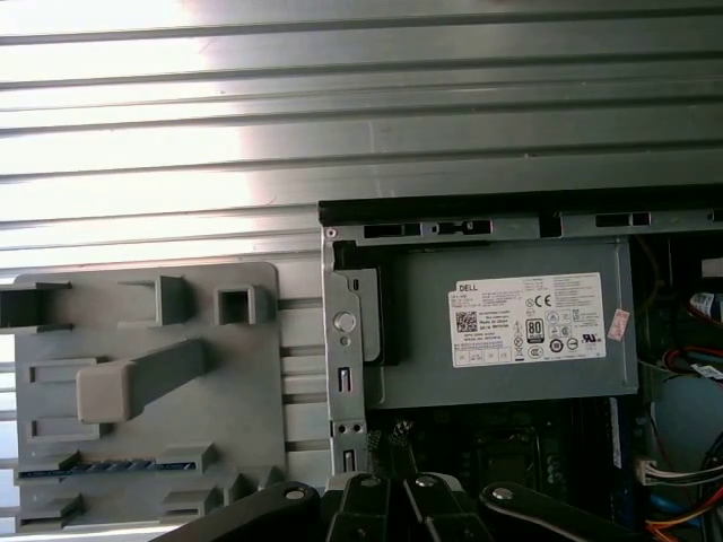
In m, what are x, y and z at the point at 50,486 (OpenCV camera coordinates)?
(-0.254, 0.171, 0.362)

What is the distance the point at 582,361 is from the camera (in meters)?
0.222

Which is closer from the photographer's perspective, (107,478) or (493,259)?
(493,259)

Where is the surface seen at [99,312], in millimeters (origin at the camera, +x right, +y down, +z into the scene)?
(-216, 29, 368)

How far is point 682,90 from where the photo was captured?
38.5cm

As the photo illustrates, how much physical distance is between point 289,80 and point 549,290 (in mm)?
285

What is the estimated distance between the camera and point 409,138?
38.3cm

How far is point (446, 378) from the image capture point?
0.723 feet

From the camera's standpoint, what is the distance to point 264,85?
38.3 centimetres

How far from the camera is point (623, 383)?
0.727ft

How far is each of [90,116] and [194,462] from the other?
0.993 ft

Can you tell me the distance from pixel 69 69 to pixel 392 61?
0.280 metres

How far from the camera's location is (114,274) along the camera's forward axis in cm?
37.0

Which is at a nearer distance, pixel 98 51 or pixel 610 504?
pixel 610 504

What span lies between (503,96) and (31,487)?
1.682 ft

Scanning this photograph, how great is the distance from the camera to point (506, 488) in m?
0.099

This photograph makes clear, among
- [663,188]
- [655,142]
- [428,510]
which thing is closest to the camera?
[428,510]

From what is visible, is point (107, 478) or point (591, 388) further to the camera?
point (107, 478)

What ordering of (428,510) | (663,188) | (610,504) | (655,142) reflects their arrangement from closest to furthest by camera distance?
(428,510)
(663,188)
(610,504)
(655,142)

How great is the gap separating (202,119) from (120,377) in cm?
24.2

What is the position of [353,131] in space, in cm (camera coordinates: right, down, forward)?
(-0.6, -12.5, 38.3)

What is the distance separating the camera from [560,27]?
38.7cm

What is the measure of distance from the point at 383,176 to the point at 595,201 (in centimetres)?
19.9
